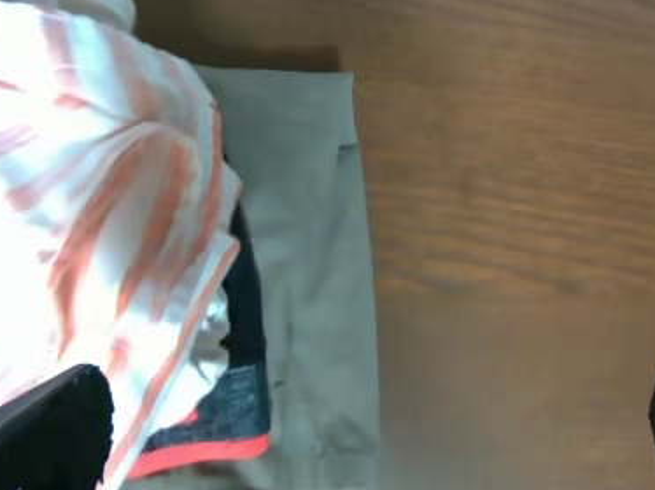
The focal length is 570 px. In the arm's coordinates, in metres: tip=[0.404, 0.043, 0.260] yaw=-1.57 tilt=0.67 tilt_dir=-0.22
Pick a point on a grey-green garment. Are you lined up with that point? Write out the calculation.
Grey-green garment: at (289, 139)
Going straight down, the gripper lands at: (297, 325)
Error right in the picture ≈ -0.010 m
Error up in the picture ≈ 0.107 m
Picture right, in the arm's axes = (cos(yaw), sin(yaw)) = (cos(-1.57), sin(-1.57)) = (0.001, -1.000)
Picture up, in the arm's axes = (-sin(yaw), cos(yaw)) = (1.000, 0.001)
Move = error right * picture right + error up * picture up = -0.010 * (0.001, -1.000) + 0.107 * (1.000, 0.001) = (0.107, 0.010) m
Target = tip + move = (0.404, 0.043) + (0.107, 0.010) = (0.511, 0.053) m
Length of the move = sqrt(0.107^2 + 0.010^2) = 0.107 m
Lined up (within 0.02 m)? 0.107 >= 0.02, so no
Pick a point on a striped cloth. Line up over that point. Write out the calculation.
Striped cloth: at (21, 186)
Going straight down, the gripper lands at: (297, 325)
Error right in the picture ≈ -0.099 m
Error up in the picture ≈ 0.051 m
Picture right, in the arm's axes = (cos(yaw), sin(yaw)) = (cos(-1.57), sin(-1.57)) = (0.001, -1.000)
Picture up, in the arm's axes = (-sin(yaw), cos(yaw)) = (1.000, 0.001)
Move = error right * picture right + error up * picture up = -0.099 * (0.001, -1.000) + 0.051 * (1.000, 0.001) = (0.051, 0.099) m
Target = tip + move = (0.404, 0.043) + (0.051, 0.099) = (0.455, 0.142) m
Length of the move = sqrt(0.051^2 + 0.099^2) = 0.111 m
Lined up before moving (within 0.02 m)? 0.111 >= 0.02, so no
